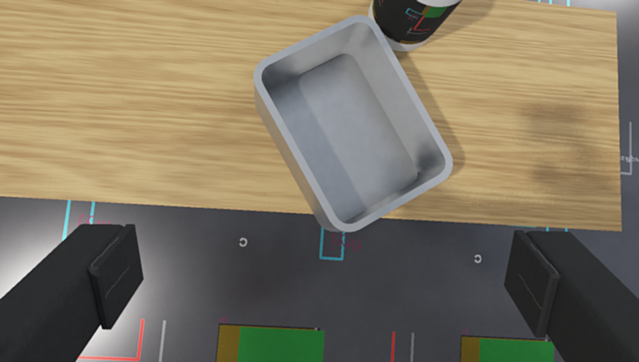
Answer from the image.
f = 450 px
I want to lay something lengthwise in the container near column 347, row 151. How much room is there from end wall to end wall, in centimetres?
12cm.
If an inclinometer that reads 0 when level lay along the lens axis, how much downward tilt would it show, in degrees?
80 degrees.
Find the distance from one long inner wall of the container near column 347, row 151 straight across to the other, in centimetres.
9cm.
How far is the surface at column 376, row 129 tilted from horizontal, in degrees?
0 degrees.
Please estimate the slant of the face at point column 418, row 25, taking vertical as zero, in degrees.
0 degrees.
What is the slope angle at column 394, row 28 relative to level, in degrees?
90 degrees.
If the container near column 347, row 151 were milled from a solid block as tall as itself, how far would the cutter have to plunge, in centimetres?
6cm.
